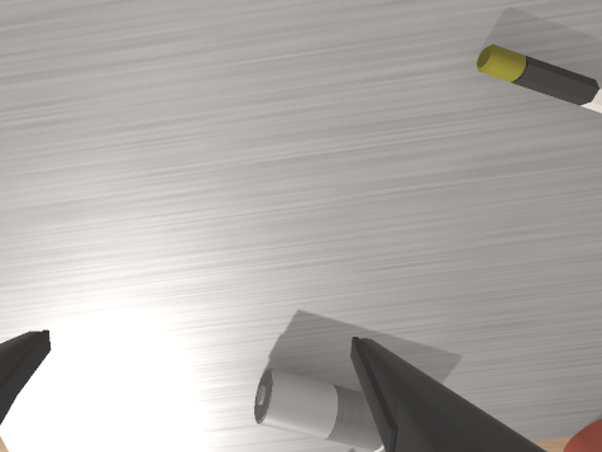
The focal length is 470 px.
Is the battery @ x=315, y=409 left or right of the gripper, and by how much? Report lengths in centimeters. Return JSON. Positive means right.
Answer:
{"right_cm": 3.6}
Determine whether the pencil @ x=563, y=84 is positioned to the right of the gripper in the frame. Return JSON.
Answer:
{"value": true}
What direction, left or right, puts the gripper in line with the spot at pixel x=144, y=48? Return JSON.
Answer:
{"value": "left"}
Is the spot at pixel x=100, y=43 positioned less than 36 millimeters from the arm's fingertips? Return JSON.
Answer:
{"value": false}
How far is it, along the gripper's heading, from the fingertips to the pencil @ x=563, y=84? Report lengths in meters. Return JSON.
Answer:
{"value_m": 0.041}
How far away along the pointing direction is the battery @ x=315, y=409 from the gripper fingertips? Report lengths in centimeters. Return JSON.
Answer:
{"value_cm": 5.1}
